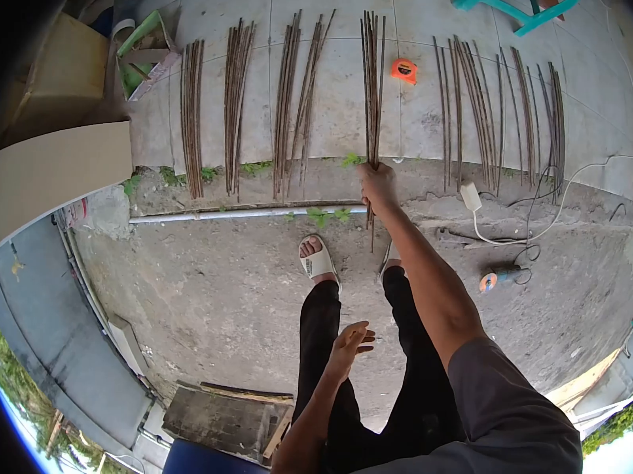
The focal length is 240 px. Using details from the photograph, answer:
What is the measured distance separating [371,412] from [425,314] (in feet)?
5.089

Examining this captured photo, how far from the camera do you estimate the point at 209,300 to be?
1.076 metres

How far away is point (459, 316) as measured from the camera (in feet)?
1.015

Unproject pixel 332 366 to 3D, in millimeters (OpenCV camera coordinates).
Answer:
(29, 273, 461)

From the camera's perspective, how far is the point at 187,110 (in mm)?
682

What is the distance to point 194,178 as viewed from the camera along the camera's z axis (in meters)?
0.772

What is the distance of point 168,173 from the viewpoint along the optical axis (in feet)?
2.583

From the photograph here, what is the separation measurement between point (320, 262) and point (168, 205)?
67.1cm

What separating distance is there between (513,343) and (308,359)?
53.63 inches

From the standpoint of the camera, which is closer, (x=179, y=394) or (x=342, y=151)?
(x=342, y=151)

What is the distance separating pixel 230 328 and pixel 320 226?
730mm

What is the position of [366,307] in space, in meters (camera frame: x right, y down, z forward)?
(0.215, 0.309, 1.010)

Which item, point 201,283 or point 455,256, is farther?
point 201,283

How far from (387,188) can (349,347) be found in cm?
33.9

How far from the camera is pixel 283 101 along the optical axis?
2.174ft

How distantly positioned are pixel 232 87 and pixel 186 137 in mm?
239

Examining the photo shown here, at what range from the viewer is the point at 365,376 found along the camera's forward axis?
3.891 feet

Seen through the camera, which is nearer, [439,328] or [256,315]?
[439,328]

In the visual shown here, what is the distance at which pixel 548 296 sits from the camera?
0.867m

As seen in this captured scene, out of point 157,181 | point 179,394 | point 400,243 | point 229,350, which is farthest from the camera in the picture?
point 179,394

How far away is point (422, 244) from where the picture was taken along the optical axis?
1.263 feet

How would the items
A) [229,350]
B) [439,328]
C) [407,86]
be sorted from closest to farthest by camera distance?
[439,328] → [407,86] → [229,350]

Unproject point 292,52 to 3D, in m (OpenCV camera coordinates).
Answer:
(-0.091, -0.575, 0.593)
